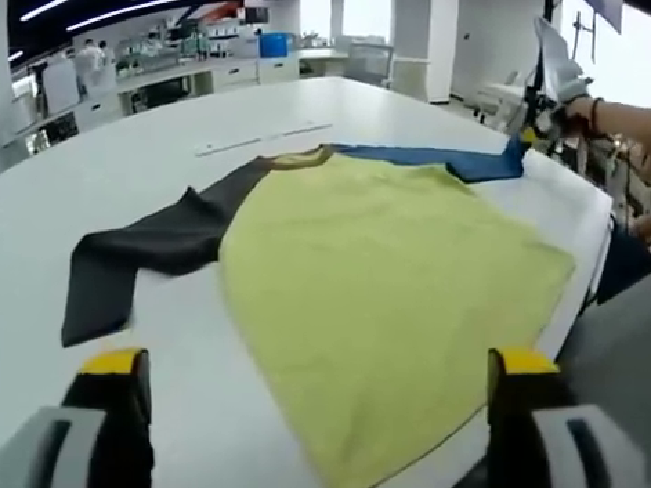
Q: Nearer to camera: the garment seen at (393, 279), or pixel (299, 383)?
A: When the garment seen at (393, 279) and pixel (299, 383) are compared by distance to the camera, the closer is pixel (299, 383).
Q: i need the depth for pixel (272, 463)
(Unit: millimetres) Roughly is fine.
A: The camera sees pixel (272, 463) at a depth of 147 millimeters.
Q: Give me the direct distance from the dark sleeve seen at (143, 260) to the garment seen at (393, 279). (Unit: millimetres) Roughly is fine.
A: The straight-line distance between the dark sleeve seen at (143, 260) and the garment seen at (393, 279) is 262 millimeters.
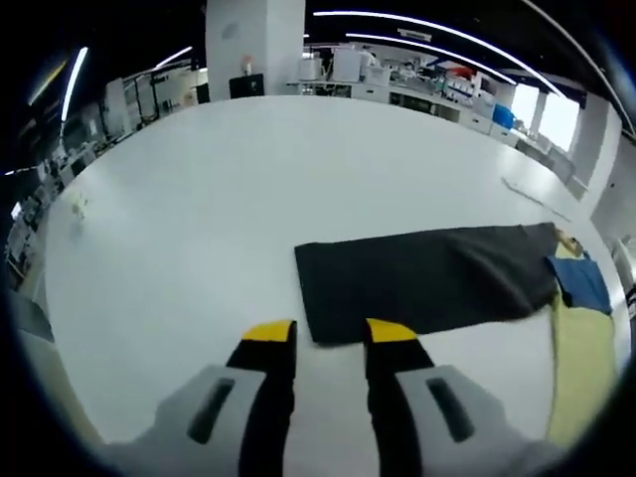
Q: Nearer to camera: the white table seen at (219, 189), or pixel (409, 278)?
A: When the white table seen at (219, 189) and pixel (409, 278) are compared by distance to the camera, the closer is pixel (409, 278).
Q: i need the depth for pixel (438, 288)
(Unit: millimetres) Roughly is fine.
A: The camera sees pixel (438, 288) at a depth of 156 millimeters.
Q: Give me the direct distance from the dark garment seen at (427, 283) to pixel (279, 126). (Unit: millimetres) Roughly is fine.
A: The straight-line distance between the dark garment seen at (427, 283) and pixel (279, 126) is 466 millimeters.
